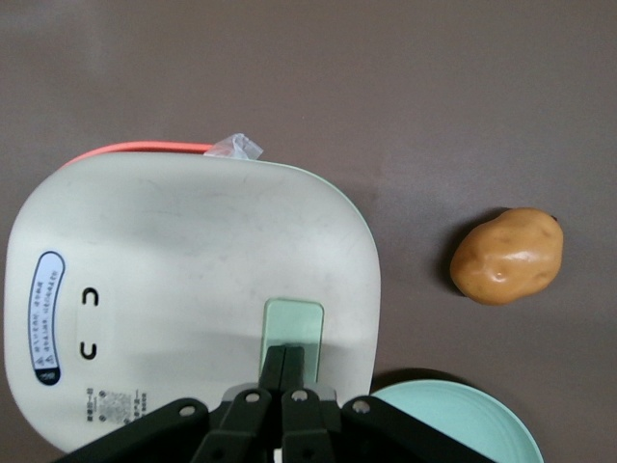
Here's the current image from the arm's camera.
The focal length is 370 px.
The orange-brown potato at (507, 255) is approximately 6.4 cm in width.
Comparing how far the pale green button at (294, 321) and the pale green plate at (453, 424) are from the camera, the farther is the pale green plate.
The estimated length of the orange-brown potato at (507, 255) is 9.0 cm.
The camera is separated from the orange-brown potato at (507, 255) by 27.7 cm.
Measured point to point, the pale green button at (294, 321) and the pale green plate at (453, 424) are 25.9 cm apart.
